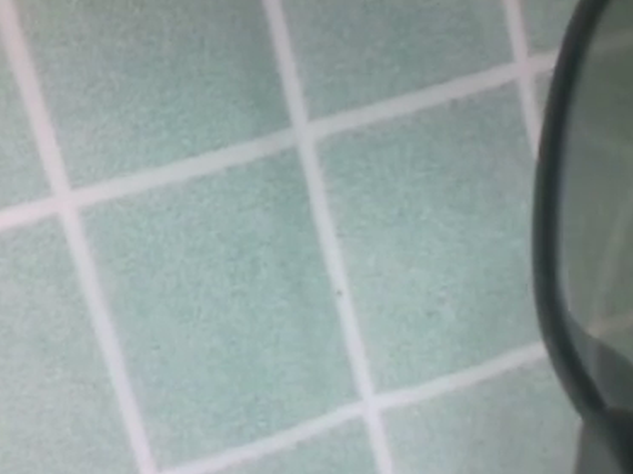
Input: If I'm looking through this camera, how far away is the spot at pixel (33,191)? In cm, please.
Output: Somewhere near 15.9 centimeters.
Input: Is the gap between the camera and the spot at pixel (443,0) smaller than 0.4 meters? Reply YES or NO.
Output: YES
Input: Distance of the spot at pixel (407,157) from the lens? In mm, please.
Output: Maybe 179 millimeters.
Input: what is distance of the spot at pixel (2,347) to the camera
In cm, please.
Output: About 16.1 centimeters from the camera.
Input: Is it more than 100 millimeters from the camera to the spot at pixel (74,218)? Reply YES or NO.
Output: YES
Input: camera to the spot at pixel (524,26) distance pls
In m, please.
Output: Its depth is about 0.183 meters.
